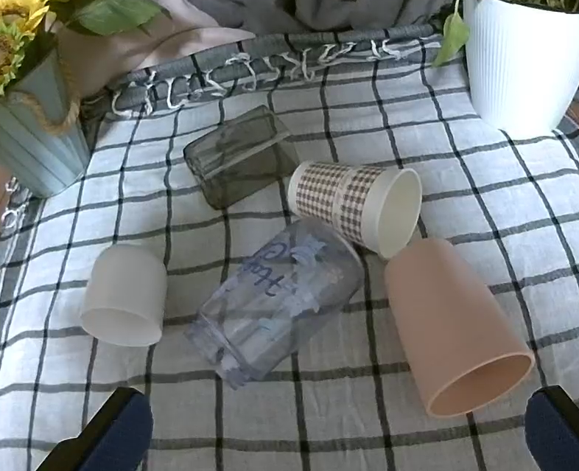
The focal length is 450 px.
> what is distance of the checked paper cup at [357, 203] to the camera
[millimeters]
330
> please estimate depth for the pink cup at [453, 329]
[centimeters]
24.6
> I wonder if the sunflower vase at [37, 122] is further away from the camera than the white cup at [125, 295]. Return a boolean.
True
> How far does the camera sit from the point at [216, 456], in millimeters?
287
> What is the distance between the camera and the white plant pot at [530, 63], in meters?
0.352
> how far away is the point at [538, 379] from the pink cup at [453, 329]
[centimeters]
9.4
